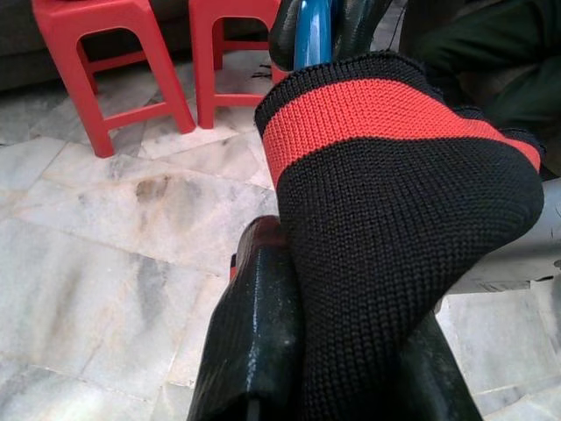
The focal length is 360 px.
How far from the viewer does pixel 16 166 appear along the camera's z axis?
1130 millimetres

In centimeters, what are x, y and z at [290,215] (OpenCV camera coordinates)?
(0.1, 0.1, 6.5)

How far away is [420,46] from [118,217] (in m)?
0.940

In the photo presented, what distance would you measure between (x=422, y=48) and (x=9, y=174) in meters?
1.266

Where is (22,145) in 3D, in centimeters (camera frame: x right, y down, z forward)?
(-87.4, -21.9, 117.8)

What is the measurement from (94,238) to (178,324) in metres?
0.363

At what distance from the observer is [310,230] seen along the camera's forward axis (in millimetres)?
61

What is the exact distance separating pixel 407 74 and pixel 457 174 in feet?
0.085

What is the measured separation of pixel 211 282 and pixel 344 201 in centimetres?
91.2

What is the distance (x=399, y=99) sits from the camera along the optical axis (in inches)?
2.75

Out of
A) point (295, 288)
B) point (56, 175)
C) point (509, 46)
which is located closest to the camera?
point (295, 288)

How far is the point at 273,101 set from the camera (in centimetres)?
7.3

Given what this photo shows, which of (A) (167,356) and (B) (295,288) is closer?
(B) (295,288)

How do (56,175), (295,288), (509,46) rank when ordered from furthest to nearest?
(56,175), (509,46), (295,288)

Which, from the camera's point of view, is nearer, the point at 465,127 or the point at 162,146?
the point at 465,127

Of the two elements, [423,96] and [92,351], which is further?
[92,351]

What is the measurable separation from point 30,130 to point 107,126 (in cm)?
35.0

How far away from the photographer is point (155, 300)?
90.2cm

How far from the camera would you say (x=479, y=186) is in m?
0.060

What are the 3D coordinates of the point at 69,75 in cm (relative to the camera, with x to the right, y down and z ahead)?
(-56.7, -35.7, 93.3)

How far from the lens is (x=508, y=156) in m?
0.069

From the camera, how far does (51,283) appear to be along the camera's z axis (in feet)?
3.028

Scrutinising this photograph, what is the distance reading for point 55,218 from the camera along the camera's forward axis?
1027 millimetres
